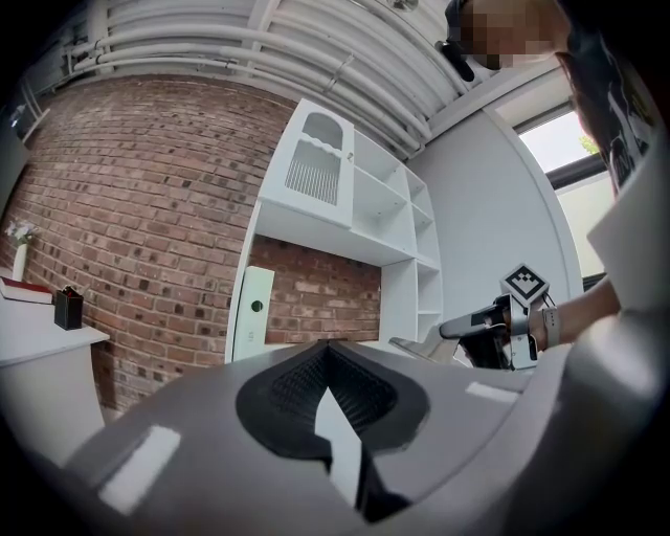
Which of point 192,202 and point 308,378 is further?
point 192,202

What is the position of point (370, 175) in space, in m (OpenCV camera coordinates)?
(0.181, -0.415, 0.656)

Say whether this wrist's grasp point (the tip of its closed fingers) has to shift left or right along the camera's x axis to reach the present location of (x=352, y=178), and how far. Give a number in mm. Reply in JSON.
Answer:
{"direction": "right", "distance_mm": 76}

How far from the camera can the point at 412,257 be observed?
70.7cm

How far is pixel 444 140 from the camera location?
114.3 centimetres

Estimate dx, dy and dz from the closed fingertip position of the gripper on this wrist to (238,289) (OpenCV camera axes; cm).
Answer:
(-21.7, 0.1, 21.6)

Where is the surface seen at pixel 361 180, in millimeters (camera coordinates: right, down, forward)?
(147, -403, 688)

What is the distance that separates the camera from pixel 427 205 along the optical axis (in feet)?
3.249

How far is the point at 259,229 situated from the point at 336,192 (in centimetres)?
32.2

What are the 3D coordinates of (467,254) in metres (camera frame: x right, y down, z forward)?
(0.952, -0.073, 0.895)

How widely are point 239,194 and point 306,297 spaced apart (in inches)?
23.22

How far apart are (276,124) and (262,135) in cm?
18.7

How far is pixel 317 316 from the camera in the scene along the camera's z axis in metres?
0.741

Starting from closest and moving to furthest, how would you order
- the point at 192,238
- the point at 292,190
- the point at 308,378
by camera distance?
the point at 308,378, the point at 292,190, the point at 192,238

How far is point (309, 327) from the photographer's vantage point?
0.708 m

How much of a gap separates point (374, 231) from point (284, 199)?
66.2 centimetres

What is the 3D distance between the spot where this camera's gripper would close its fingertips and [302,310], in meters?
0.632

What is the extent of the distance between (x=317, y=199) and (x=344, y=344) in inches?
17.70

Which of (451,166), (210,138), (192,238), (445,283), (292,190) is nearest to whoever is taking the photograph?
(292,190)

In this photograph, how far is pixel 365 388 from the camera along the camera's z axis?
68 mm

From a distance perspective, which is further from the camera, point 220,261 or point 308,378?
point 220,261

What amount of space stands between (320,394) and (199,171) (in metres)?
0.949

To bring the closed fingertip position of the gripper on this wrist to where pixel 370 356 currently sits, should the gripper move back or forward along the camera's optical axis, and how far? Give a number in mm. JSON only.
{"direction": "back", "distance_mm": 28}

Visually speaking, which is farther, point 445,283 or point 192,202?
point 445,283

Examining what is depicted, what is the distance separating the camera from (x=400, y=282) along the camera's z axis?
76.0 cm

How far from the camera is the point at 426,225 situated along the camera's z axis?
38.01 inches

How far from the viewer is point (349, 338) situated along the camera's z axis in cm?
80.5
